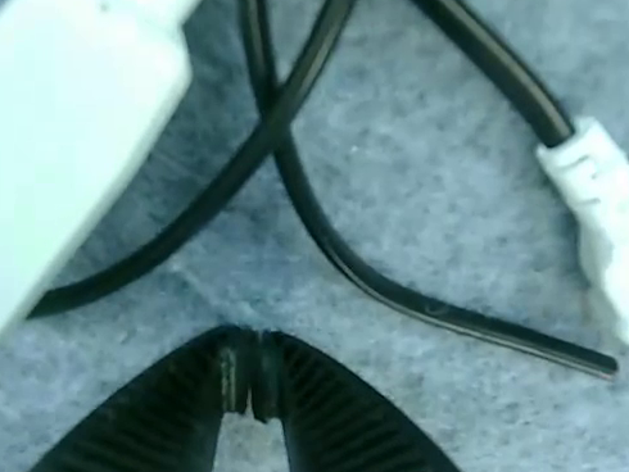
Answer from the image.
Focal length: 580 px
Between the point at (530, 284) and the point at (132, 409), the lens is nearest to the point at (132, 409).
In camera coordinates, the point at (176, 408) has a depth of 9.9 centimeters.
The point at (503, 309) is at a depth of 12.7 centimeters.
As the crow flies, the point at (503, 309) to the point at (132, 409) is 7.8 centimeters.
